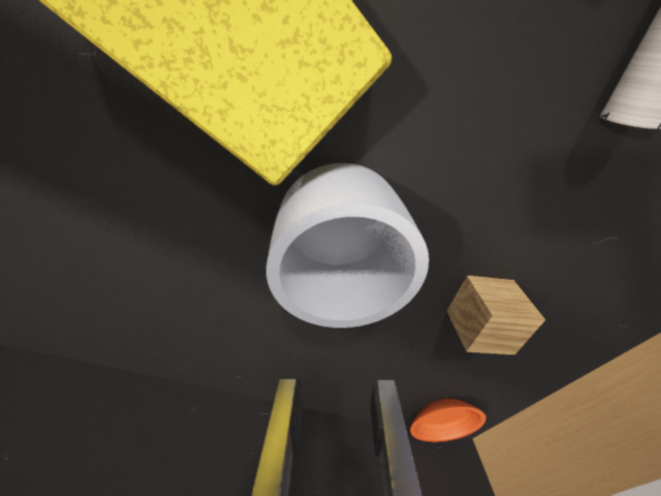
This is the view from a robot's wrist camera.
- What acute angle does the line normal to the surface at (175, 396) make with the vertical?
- 90°
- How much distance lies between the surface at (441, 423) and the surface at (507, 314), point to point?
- 18.8 centimeters
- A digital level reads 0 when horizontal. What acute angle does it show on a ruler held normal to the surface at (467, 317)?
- 0°
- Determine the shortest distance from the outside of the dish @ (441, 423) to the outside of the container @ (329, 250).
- 16.8 centimeters
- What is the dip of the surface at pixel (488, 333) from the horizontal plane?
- 1°
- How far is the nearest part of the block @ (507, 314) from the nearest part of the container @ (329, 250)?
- 5.6 centimeters
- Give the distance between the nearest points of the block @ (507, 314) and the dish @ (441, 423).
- 9.9 centimeters
